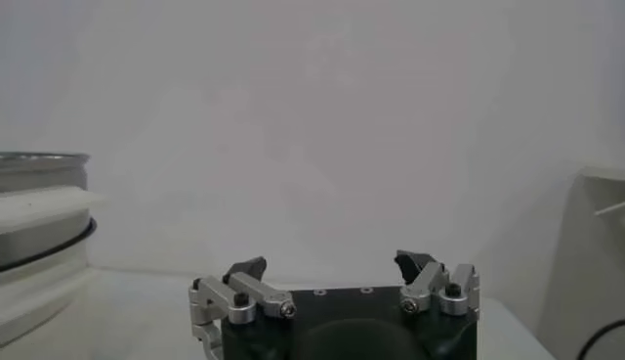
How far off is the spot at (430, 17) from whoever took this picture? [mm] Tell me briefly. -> About 473 mm from the camera.
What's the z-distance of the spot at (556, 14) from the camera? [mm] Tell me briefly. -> Approximately 454 mm.
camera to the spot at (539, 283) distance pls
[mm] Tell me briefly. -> Somewhere near 518 mm.
